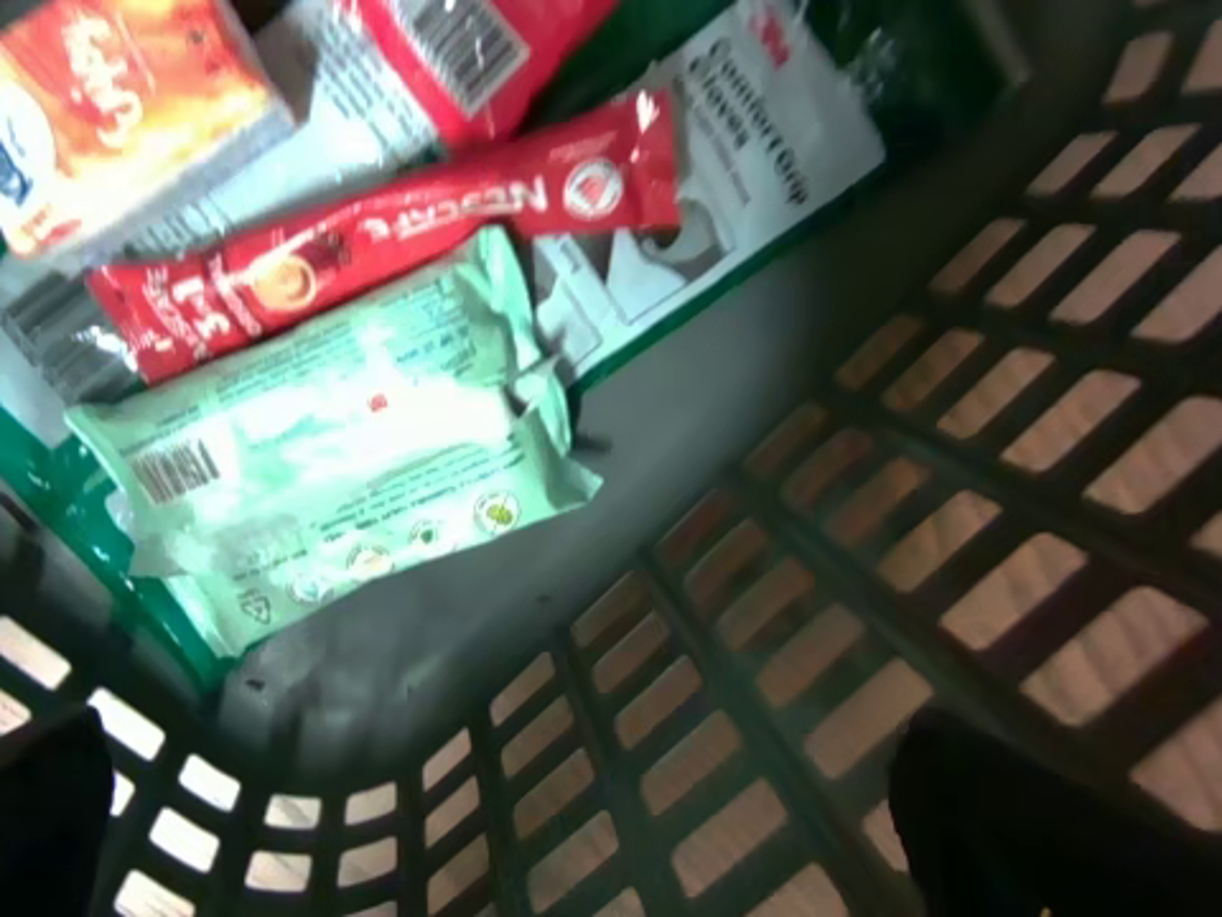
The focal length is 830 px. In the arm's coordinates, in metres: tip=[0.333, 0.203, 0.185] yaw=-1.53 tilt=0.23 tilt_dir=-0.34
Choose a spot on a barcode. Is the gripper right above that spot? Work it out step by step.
Barcode: pixel (174, 469)
Where the gripper would land: (448, 470)
Error right in the image ≈ -0.074 m
Error up in the image ≈ -0.001 m
Image right, in the arm's axes = (cos(yaw), sin(yaw)) = (cos(-1.53), sin(-1.53)) = (0.041, -0.999)
Image up, in the arm's axes = (-sin(yaw), cos(yaw)) = (0.999, 0.041)
Move = error right · image right + error up · image up = -0.074 · (0.041, -0.999) + (-0.001) · (0.999, 0.041) = (-0.004, 0.074) m
Goal = tip + move = (0.333, 0.203) + (-0.004, 0.074) = (0.329, 0.277) m
Distance to move = √((-0.004)² + 0.074²) = 0.074 m
Lined up (within 0.02 m)? 0.074 ≥ 0.02, so no
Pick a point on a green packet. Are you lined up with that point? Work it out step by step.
Green packet: pixel (350, 449)
Where the gripper would land: (448, 470)
Error right in the image ≈ -0.026 m
Error up in the image ≈ 0.005 m
Image right, in the arm's axes = (cos(yaw), sin(yaw)) = (cos(-1.53), sin(-1.53)) = (0.041, -0.999)
Image up, in the arm's axes = (-sin(yaw), cos(yaw)) = (0.999, 0.041)
Move = error right · image right + error up · image up = -0.026 · (0.041, -0.999) + 0.005 · (0.999, 0.041) = (0.004, 0.026) m
Goal = tip + move = (0.333, 0.203) + (0.004, 0.026) = (0.337, 0.229) m
Distance to move = √(0.004² + 0.026²) = 0.026 m
Lined up (within 0.02 m)? 0.026 ≥ 0.02, so no
